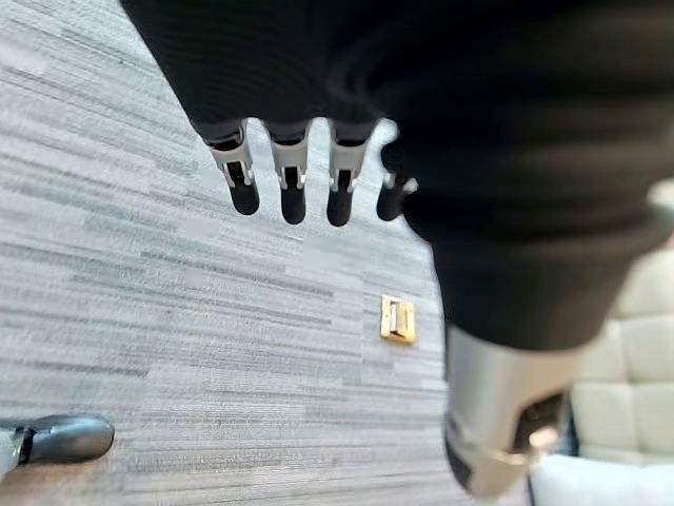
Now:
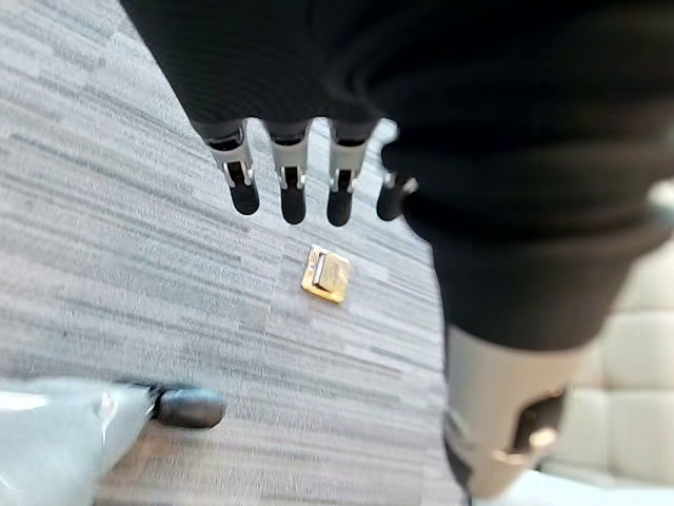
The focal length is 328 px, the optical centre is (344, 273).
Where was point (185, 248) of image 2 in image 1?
[289, 323]
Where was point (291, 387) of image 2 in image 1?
[388, 427]
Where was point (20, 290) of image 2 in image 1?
[176, 394]
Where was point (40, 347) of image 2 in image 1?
[201, 440]
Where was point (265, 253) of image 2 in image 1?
[350, 312]
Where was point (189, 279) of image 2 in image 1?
[298, 351]
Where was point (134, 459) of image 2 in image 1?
out of view
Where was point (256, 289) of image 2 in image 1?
[348, 346]
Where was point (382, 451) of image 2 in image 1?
hidden
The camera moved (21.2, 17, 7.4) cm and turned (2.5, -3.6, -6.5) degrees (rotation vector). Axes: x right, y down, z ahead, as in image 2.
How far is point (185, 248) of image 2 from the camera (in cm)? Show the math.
In image 1: (289, 323)
Lens distortion: small
Corrected for the turn = (289, 323) rotated by (-2.5, 3.6, 6.5) degrees = (304, 332)
Shift in x = 304 − 185 = 119 px
Pixels from centre = 304 − 344 = -40 px
Depth = (focal length × move right − pixels from centre × move ahead) ÷ shift = (328 × 21.2 − (-40) × 7.4) ÷ 119 = (6953.6 − (-296)) ÷ 119 = 7249.6 ÷ 119 = 60.9 cm
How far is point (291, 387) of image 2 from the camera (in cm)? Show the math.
In image 1: (388, 427)
Lens distortion: small
Corrected for the turn = (388, 427) rotated by (-2.5, 3.6, 6.5) degrees = (391, 452)
Shift in x = 391 − 291 = 100 px
Pixels from centre = 391 − 344 = 47 px
Depth = (focal length × move right − pixels from centre × move ahead) ÷ shift = (328 × 21.2 − 47 × 7.4) ÷ 100 = (6953.6 − 347.8) ÷ 100 = 6605.8 ÷ 100 = 66.1 cm
